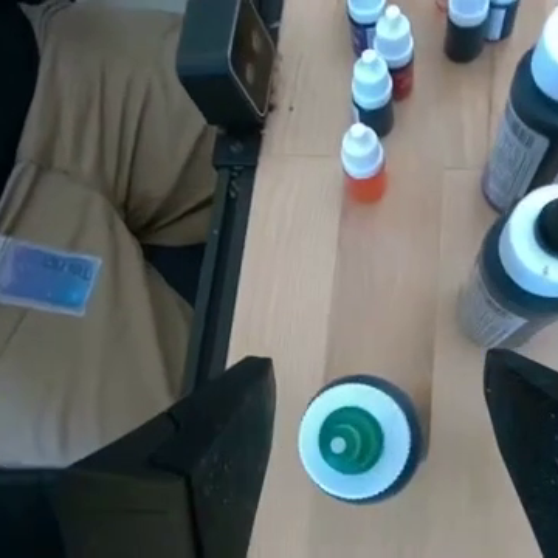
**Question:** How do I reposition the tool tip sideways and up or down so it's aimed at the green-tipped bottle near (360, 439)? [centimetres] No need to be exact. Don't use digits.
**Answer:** Left: zero centimetres / down: two centimetres.

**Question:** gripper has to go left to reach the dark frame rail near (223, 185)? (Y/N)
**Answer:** Y.

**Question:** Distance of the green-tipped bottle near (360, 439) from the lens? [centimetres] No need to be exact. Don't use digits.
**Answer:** Twelve centimetres.

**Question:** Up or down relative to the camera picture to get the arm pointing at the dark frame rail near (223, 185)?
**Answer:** Up.

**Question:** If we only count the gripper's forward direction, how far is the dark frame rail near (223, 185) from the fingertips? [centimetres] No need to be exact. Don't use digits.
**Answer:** Fifteen centimetres.

